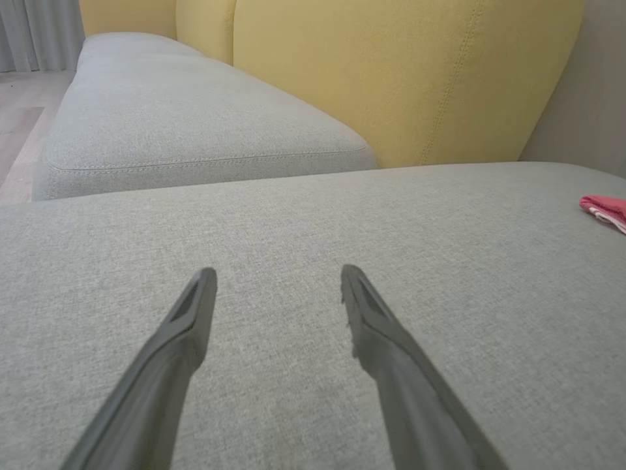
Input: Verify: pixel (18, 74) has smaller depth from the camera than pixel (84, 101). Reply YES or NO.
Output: NO
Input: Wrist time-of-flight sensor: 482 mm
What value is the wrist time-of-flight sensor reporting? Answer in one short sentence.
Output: The wrist time-of-flight sensor reads 482 mm.
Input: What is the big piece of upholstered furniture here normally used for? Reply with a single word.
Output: Sitting
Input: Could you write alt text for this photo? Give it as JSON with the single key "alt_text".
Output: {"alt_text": "Two gripper fingers above a grey sofa seat with yellow back cushions and a bit of red and white fabric at the right edge"}
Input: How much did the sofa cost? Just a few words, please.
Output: Can't tell from the photo.
